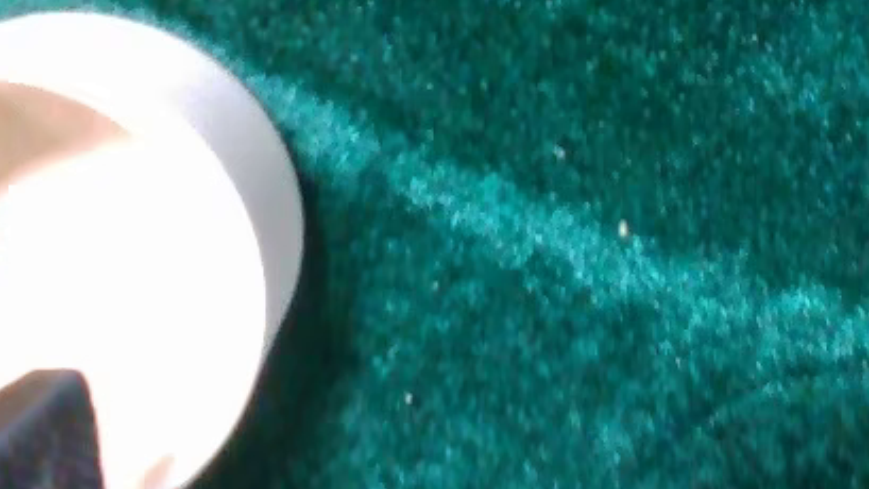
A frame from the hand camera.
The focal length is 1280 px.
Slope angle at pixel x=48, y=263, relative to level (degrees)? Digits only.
6
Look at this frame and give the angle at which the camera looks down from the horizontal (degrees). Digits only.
74
